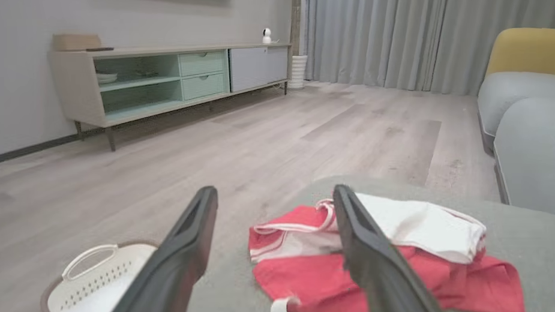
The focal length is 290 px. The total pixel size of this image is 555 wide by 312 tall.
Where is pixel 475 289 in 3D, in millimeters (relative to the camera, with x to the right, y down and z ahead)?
(170, 115, 244)

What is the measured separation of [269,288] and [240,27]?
2.86 m

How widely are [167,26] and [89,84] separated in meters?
0.89

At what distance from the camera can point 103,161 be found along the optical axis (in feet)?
4.77

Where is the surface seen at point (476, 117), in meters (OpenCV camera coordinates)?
(1.573, -0.301, 2.333)

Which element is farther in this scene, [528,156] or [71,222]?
[71,222]

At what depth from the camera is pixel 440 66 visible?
10.707ft

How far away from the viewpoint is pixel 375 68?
11.823 ft

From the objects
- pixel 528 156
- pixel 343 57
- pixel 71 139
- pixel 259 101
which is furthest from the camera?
pixel 343 57

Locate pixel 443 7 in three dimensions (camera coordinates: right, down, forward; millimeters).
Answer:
(1721, -1545, 3100)

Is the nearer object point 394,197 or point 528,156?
point 394,197

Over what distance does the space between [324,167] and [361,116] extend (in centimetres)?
105.2

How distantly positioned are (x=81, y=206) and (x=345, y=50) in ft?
11.19

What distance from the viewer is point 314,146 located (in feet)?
5.51

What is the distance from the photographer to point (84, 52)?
1.37m

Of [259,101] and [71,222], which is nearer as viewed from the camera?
[71,222]

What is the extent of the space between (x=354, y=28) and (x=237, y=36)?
61.87 inches

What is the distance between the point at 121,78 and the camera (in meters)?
1.73

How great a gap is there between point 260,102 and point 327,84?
129.5 centimetres

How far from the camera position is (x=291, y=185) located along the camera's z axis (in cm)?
124.6

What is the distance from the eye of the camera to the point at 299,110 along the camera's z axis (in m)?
2.47

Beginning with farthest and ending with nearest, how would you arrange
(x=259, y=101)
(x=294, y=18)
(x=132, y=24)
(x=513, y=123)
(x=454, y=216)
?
(x=294, y=18)
(x=259, y=101)
(x=132, y=24)
(x=513, y=123)
(x=454, y=216)

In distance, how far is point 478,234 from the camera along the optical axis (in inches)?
9.60
